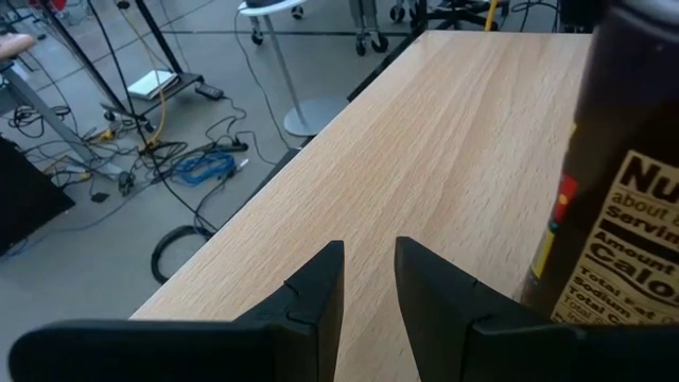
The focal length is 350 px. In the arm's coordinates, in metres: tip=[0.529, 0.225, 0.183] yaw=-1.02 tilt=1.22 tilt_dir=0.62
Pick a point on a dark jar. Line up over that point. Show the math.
Dark jar: at (615, 202)
Where the gripper would land: (386, 304)
Offset right in the picture: about 0.041 m
Offset up in the picture: about -0.032 m, ignoring height (the point only appears above the landing spot because of the viewpoint)
Picture right, in the arm's axes = (cos(yaw), sin(yaw)) = (cos(-1.02), sin(-1.02)) = (0.523, -0.852)
Picture up, in the arm's axes = (-sin(yaw), cos(yaw)) = (0.852, 0.523)
Move = offset right * picture right + offset up * picture up = 0.041 * (0.523, -0.852) + (-0.032) * (0.852, 0.523) = (-0.006, -0.052) m
Target = tip + move = (0.529, 0.225) + (-0.006, -0.052) = (0.523, 0.173) m
Distance to move = sqrt((-0.006)^2 + (-0.052)^2) = 0.052 m
Lined up to begin with (within 0.02 m)? 0.052 >= 0.02, so no
